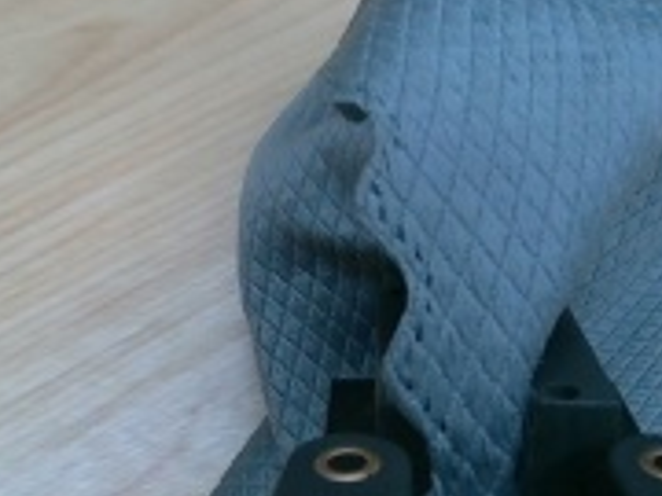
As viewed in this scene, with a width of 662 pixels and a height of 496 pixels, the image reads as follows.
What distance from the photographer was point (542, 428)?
7.9 cm

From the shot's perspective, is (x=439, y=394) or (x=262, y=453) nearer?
(x=439, y=394)

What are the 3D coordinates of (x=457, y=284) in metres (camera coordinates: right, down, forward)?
(0.014, 0.004, 0.087)

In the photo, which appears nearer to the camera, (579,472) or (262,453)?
(579,472)

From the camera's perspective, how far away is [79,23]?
18.7 cm

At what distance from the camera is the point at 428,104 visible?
0.304ft

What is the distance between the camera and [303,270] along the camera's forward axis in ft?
0.355

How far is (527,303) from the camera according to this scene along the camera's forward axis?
8.8 cm

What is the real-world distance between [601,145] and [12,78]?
131 millimetres

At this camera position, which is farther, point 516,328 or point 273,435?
point 273,435

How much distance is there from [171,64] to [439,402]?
12.3 centimetres

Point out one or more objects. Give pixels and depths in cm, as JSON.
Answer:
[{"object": "bunched grey cloth", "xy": [524, 200], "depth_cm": 9.1}]

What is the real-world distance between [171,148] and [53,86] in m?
0.030

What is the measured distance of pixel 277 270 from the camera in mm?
111

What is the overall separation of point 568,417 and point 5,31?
15.7cm

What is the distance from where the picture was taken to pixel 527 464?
0.261 feet

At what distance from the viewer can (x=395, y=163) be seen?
0.090 meters

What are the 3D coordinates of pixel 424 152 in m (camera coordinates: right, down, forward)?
(0.011, -0.011, 0.091)
